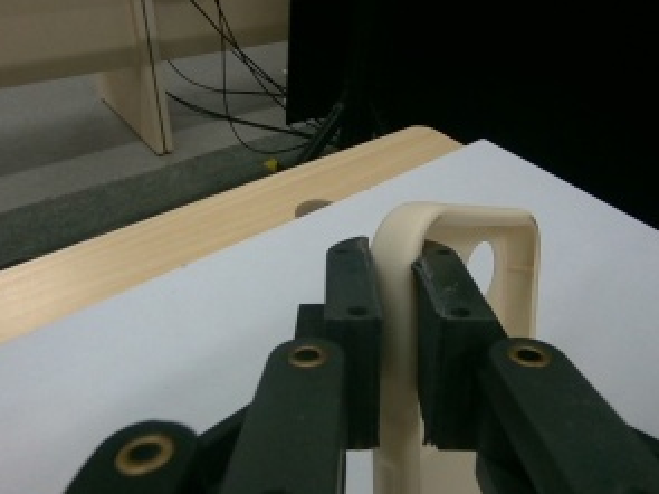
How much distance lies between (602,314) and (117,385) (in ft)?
1.180

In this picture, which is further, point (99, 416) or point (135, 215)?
point (135, 215)

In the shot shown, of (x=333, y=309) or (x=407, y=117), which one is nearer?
(x=333, y=309)

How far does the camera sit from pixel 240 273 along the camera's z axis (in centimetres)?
38.7

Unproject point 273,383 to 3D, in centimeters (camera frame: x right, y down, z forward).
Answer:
(-0.7, 1.8, 6.4)

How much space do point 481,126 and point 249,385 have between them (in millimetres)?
1051

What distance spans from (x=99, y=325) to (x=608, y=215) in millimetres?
471

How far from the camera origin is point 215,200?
493 millimetres

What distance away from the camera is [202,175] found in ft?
5.480

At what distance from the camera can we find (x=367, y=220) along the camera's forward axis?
45.1cm

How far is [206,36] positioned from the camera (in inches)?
62.21

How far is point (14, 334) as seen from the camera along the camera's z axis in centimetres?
35.6

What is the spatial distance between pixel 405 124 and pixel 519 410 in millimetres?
1426

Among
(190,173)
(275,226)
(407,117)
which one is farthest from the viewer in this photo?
(190,173)

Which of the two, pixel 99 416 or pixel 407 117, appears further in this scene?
pixel 407 117

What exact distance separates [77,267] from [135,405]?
16.6cm

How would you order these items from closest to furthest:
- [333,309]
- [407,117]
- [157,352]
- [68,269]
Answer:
1. [333,309]
2. [157,352]
3. [68,269]
4. [407,117]

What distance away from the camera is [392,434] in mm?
95

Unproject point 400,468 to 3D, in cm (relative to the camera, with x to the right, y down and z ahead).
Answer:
(1.4, 4.4, 9.5)

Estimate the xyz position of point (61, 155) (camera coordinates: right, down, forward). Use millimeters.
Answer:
(-929, -318, 1711)

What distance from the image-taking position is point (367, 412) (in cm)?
8.0

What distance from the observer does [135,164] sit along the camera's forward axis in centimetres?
169.9

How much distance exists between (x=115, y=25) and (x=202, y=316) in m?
1.374
